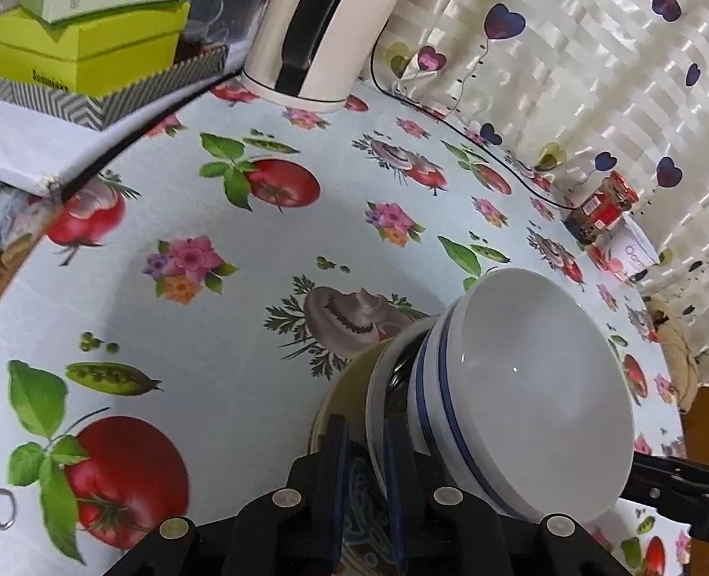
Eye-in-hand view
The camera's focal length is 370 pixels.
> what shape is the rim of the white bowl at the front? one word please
round
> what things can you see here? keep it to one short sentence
i can see bowls, plates, a black gripper, a kettle-like container, a yellow-green box, a jar with a red lid, a white tub, a tablecloth and a curtain.
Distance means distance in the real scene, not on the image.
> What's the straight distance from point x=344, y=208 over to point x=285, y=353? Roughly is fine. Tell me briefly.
They're about 6 inches apart.
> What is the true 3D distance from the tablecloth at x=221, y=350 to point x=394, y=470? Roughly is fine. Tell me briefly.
Best guess: 5 inches.
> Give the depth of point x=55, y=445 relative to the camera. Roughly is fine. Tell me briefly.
5 inches.
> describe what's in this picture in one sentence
a black gripper is next to a stack of bowls and plates on a table covered with a tablecloth printed with vegetables and flowers, with a patterned curtain behind.
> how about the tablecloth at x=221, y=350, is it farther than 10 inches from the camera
no
